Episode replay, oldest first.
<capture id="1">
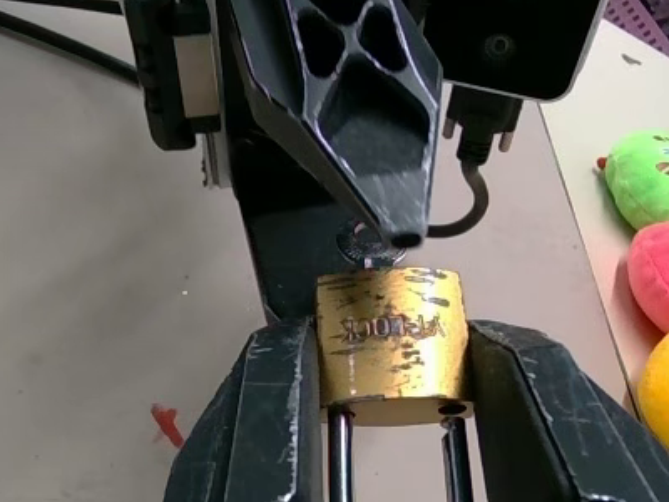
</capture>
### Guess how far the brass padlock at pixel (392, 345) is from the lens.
The depth is 94 mm.

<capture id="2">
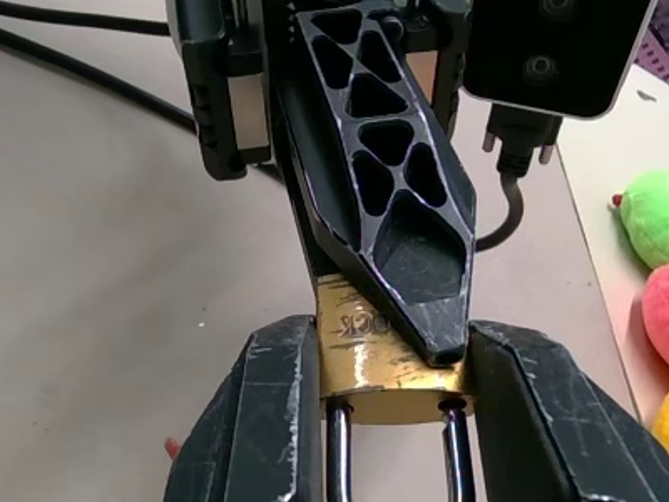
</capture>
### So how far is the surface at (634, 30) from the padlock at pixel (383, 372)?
111 mm

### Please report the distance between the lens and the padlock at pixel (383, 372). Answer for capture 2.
Around 102 mm.

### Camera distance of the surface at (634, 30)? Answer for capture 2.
158 mm.

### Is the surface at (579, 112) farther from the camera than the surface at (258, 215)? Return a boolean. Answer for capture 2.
false

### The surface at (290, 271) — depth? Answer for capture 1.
Depth: 146 mm.

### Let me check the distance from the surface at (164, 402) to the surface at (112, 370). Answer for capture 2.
Best guess: 19 mm.

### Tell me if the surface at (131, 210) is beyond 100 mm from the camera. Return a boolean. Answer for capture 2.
true

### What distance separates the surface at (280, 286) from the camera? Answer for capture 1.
Depth: 143 mm.

